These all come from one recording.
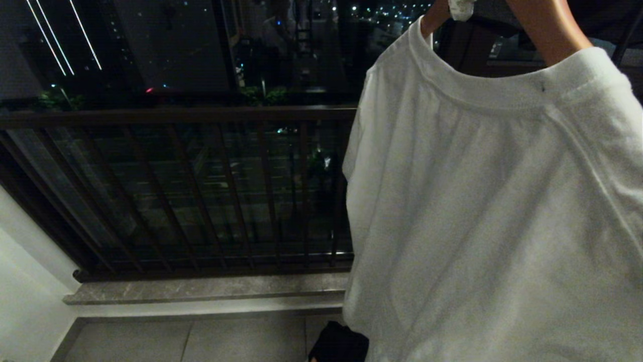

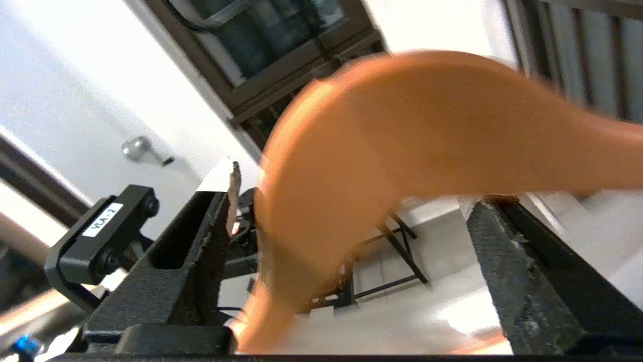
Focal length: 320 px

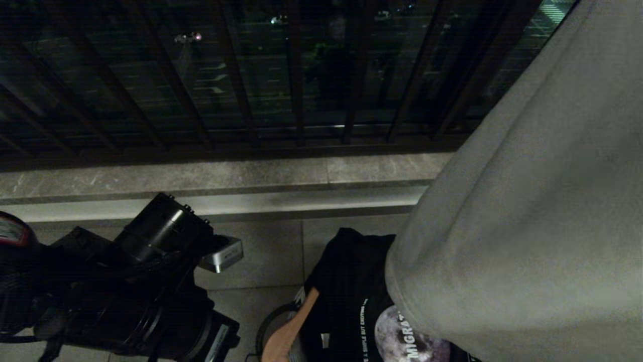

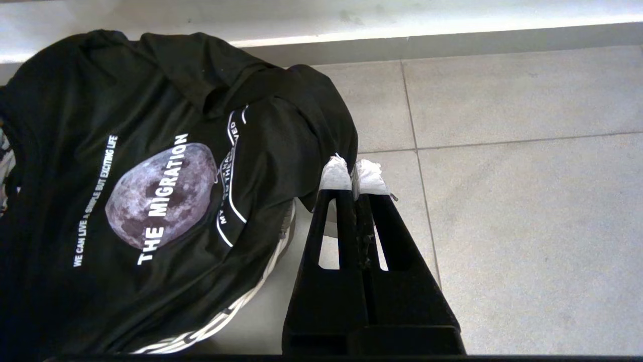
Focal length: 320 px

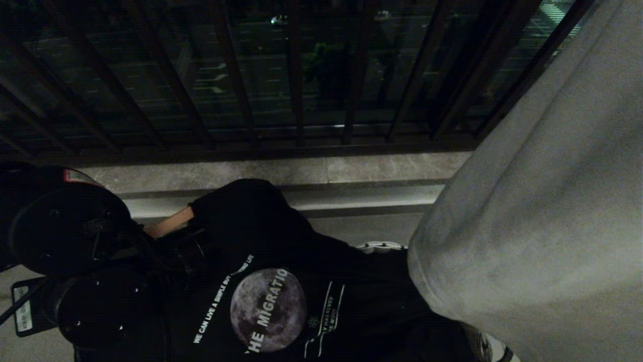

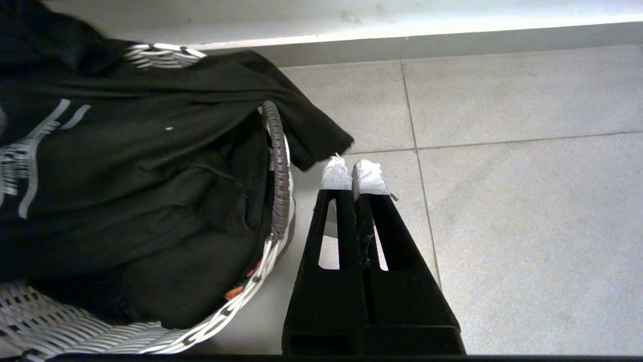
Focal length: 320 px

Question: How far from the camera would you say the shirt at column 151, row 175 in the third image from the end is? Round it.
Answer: 1 ft

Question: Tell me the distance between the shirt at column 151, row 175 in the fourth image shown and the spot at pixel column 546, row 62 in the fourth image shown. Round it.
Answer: 3 ft

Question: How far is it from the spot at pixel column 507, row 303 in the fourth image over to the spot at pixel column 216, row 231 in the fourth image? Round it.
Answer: 2 ft

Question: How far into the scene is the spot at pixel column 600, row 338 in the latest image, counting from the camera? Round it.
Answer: 2 ft

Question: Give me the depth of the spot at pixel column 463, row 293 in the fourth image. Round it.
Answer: 2 ft

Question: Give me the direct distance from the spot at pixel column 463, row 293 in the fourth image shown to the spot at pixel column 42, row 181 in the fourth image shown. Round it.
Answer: 2 ft

